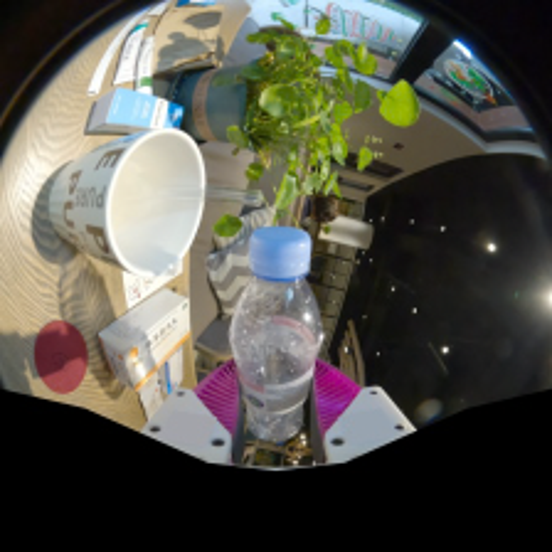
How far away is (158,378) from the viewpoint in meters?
0.330

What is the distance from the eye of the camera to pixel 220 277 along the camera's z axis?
102.5 cm

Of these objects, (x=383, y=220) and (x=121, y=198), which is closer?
(x=121, y=198)

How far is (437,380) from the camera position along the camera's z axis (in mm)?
1803

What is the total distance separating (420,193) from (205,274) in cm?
332.2

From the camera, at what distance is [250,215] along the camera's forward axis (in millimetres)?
1123

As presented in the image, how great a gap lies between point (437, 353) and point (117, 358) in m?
2.951

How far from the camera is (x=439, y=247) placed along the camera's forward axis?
219.7 centimetres

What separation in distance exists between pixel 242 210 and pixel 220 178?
350 mm

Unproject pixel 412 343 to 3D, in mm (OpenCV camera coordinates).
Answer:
(2029, 1034, 2635)

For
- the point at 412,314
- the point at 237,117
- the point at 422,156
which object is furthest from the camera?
the point at 412,314

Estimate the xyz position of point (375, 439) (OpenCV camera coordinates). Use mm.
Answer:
(37, 63, 56)

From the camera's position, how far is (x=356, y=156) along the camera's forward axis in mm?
3032

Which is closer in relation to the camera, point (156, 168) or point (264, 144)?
point (156, 168)

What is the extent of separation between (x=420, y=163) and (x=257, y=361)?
10.722ft

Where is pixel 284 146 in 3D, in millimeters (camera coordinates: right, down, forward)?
(9, -166, 243)

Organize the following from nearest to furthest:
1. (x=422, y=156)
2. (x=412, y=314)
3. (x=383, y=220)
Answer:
(x=422, y=156) < (x=412, y=314) < (x=383, y=220)

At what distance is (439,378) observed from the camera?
5.802 feet

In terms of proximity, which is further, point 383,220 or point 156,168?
point 383,220

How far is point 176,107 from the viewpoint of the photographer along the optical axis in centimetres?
16.2

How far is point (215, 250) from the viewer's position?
1.011m

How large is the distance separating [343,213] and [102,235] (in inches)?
245.26

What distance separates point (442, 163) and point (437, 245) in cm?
110.9
